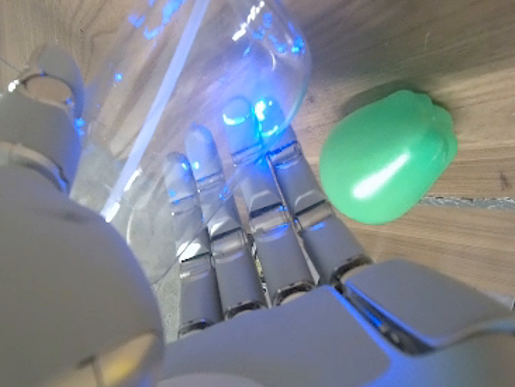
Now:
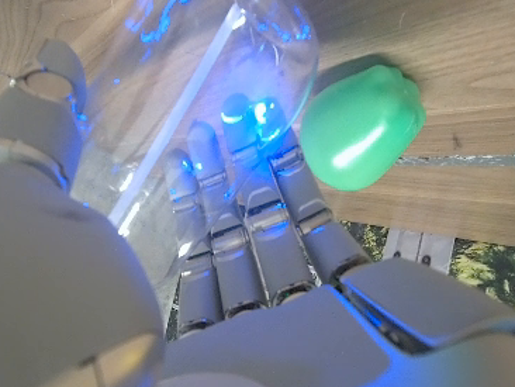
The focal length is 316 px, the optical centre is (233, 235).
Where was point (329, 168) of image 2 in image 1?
[349, 198]
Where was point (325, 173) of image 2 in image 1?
[345, 204]
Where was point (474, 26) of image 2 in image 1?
[511, 44]
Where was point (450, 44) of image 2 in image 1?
[485, 66]
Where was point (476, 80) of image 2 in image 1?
out of view
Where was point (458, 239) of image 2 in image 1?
out of view
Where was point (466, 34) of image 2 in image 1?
[502, 55]
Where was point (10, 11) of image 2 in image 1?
[70, 45]
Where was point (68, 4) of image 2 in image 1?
[114, 37]
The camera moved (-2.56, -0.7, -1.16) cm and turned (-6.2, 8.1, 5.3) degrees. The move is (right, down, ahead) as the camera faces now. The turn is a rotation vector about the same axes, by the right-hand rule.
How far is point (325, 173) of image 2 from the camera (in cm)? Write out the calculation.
In image 1: (345, 204)
Lens distortion: small, but non-square pixels can throw off triangulation
Estimated depth ≈ 22.1 cm
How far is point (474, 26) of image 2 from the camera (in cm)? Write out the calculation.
In image 1: (511, 44)
Lens distortion: small, but non-square pixels can throw off triangulation
Estimated depth ≈ 15.6 cm
